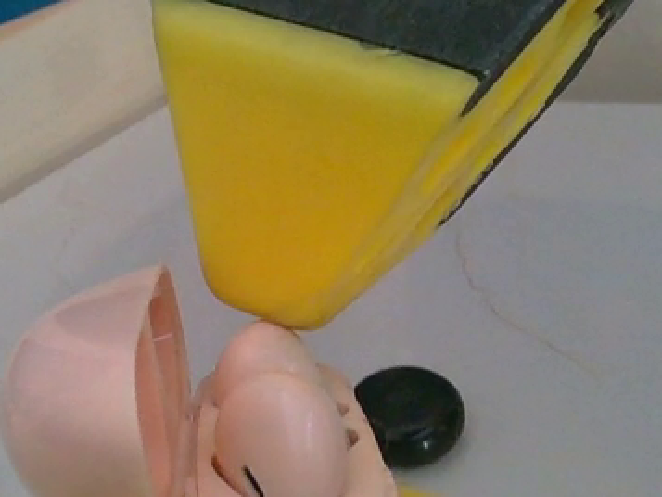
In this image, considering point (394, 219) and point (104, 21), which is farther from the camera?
point (104, 21)

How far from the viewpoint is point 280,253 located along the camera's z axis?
0.084 m

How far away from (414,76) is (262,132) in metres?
0.017

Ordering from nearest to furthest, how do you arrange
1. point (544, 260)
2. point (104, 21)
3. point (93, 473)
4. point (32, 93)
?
point (93, 473), point (544, 260), point (32, 93), point (104, 21)

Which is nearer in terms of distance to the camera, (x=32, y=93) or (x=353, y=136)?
(x=353, y=136)

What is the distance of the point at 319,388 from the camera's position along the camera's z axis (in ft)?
0.238

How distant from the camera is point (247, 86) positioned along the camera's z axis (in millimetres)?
74

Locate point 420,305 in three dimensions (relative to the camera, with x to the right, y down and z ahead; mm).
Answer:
(46, 30, 390)

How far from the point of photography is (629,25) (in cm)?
60.8

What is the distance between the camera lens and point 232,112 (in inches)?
2.98

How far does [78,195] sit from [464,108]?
56.6cm

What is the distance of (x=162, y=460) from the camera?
6.6 centimetres

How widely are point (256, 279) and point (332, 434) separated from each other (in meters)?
0.025

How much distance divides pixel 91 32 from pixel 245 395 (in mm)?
719

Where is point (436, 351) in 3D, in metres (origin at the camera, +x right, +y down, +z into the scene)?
(0.050, 0.050, 0.355)

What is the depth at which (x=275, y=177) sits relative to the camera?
7.8 cm

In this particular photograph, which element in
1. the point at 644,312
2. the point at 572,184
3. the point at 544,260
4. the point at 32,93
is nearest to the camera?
the point at 644,312

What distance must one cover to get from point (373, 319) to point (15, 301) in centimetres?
23.5

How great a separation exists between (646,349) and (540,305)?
5.6 cm

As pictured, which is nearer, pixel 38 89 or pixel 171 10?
pixel 171 10

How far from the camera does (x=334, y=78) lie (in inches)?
2.78

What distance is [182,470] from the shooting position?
71 millimetres

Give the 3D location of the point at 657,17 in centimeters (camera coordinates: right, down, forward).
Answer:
(25.9, -18.4, 59.5)
